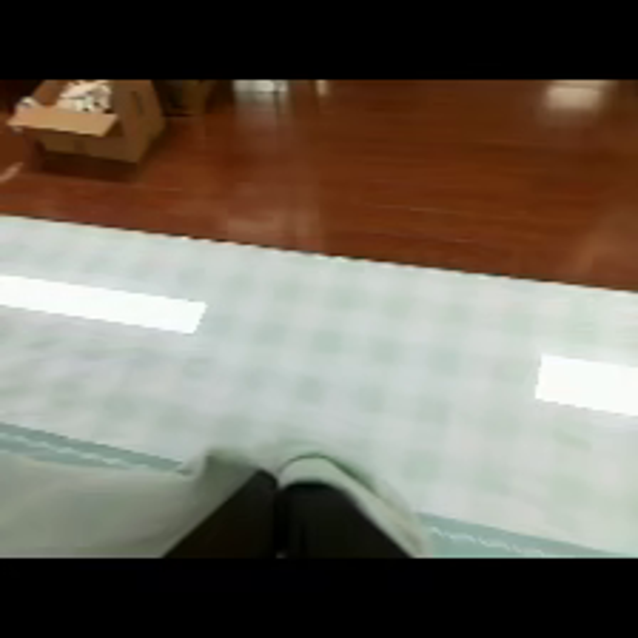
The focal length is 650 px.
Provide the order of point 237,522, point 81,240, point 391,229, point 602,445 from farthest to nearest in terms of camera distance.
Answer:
point 391,229
point 81,240
point 602,445
point 237,522

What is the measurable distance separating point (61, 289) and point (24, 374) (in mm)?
159

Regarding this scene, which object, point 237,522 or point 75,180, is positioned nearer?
point 237,522

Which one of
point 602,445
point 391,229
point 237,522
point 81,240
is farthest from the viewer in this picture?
point 391,229

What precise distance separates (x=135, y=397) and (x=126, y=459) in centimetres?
9.1

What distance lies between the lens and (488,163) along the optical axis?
5.665 feet

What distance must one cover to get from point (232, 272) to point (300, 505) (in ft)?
2.692

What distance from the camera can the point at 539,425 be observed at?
749mm

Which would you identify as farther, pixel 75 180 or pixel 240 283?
pixel 75 180

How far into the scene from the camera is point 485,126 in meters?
1.827

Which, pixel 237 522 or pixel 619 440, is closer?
pixel 237 522

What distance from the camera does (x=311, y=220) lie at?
1.686 metres

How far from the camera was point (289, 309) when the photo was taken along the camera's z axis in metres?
0.908

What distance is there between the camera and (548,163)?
5.546ft

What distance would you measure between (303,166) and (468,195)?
0.462 m

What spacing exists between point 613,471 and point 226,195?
1323 millimetres

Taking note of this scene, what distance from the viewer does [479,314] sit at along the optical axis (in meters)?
0.856

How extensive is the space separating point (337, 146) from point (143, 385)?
1242mm

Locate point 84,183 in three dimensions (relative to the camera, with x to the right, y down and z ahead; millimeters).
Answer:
(-560, -499, 1896)

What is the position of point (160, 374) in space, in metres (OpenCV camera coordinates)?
(-0.154, 0.026, 0.868)

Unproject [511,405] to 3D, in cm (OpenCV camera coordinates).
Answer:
(27.6, 6.0, 77.0)

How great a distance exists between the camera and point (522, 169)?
1.694m

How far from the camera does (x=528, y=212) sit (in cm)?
159.0
